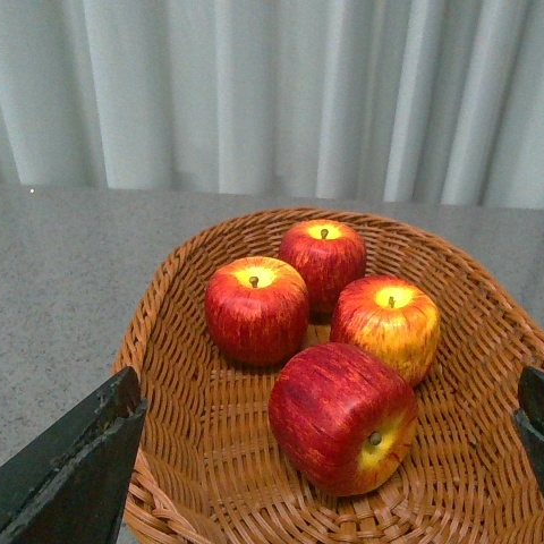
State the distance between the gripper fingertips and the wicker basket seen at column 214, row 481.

16.2 cm.

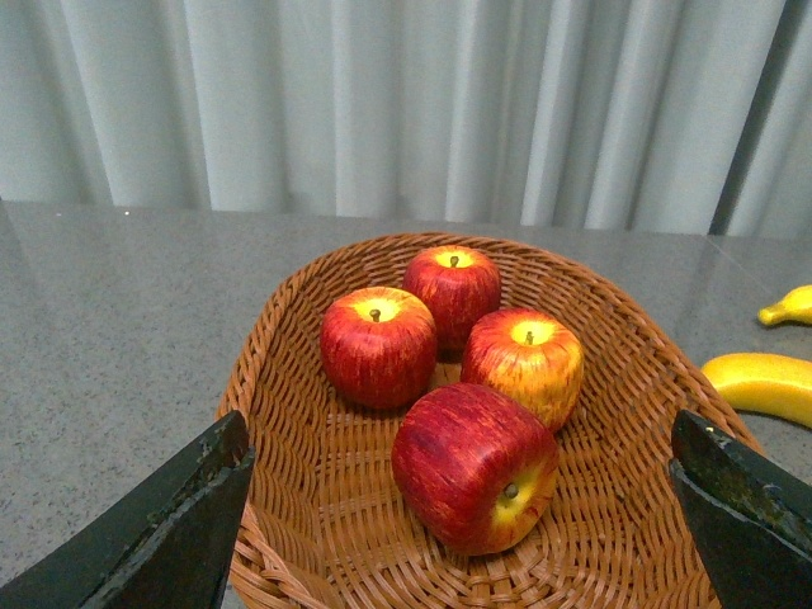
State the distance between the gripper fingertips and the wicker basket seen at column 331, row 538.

16.2 cm.

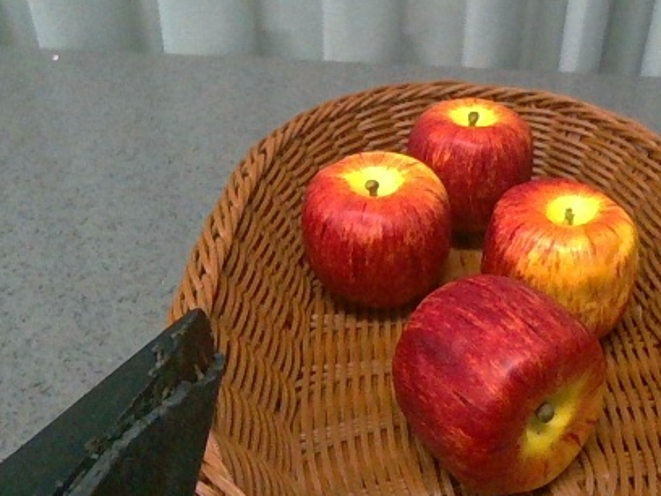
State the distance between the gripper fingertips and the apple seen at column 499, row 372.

10.3 cm.

